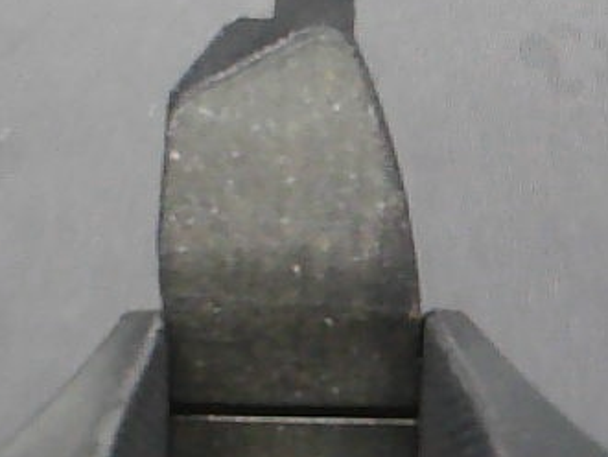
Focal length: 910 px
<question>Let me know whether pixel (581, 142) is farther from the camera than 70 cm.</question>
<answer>No</answer>
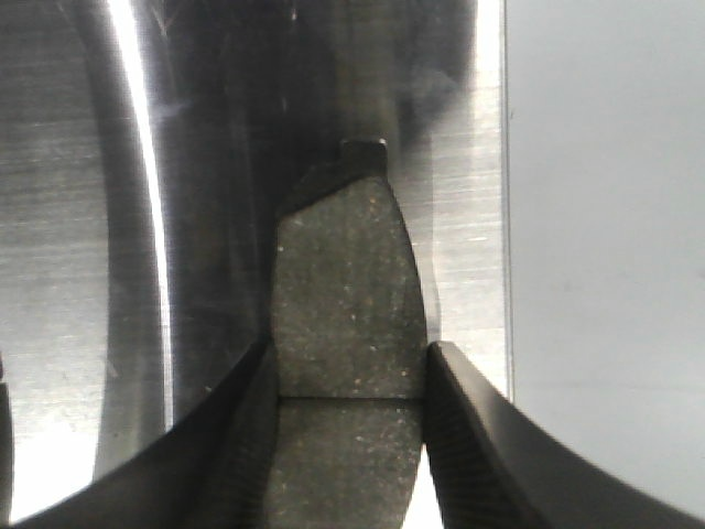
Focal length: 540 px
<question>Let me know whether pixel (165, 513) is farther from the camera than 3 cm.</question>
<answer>Yes</answer>
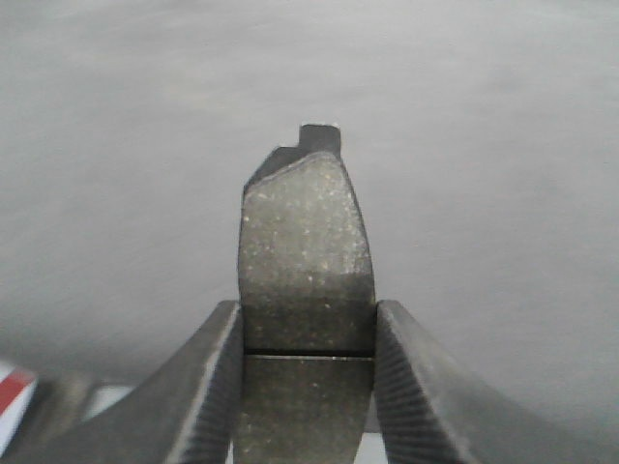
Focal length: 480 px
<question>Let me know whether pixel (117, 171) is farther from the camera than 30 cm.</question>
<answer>Yes</answer>
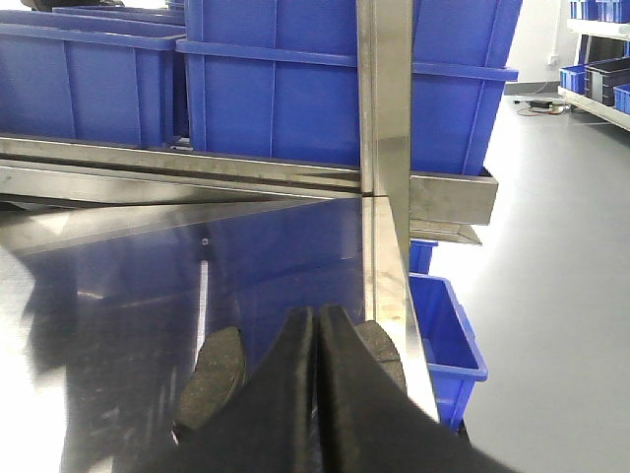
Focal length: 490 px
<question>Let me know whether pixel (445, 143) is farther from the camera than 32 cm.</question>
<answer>Yes</answer>
